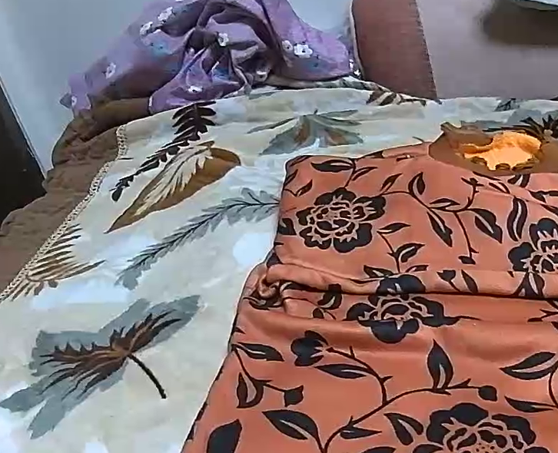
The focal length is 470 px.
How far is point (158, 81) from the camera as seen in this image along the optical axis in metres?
0.703

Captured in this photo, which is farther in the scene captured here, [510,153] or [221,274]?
[510,153]

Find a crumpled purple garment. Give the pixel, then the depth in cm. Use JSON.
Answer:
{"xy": [219, 39], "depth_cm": 65.2}

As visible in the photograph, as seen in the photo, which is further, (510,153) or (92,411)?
(510,153)

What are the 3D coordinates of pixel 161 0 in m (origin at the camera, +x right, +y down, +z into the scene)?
(-0.178, -0.375, 0.684)

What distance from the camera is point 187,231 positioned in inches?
18.04

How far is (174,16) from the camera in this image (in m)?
0.659

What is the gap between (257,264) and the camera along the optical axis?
35.2 centimetres

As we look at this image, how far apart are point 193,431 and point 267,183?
12.23 inches

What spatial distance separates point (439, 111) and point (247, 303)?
429mm

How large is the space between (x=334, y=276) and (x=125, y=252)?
227 millimetres

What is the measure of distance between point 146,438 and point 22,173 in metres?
1.053

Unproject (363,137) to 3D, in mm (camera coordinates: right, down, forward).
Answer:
(102, -112, 571)

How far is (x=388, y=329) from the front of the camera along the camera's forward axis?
0.260 metres

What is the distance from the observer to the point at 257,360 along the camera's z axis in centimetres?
27.6

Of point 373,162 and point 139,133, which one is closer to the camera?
point 373,162

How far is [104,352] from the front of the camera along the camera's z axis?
0.311 m

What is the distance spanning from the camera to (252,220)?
1.431 ft
